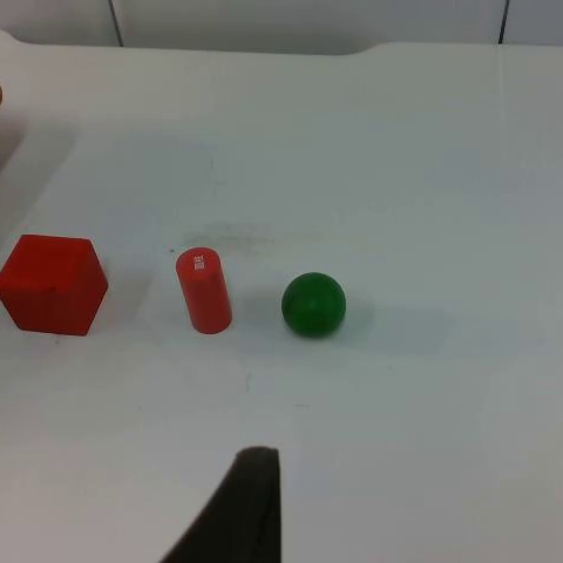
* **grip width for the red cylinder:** 0.028 meters
